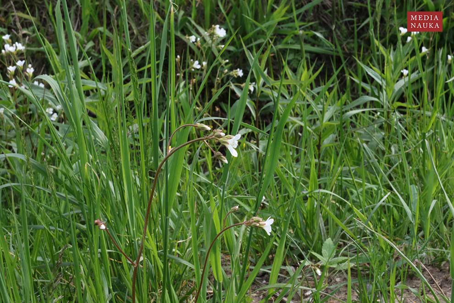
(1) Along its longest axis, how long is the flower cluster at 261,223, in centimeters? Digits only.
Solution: 2.8
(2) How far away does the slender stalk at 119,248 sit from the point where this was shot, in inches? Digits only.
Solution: 36.8
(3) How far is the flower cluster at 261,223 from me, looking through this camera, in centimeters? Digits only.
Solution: 88.8
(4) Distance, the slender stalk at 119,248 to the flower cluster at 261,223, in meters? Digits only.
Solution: 0.175
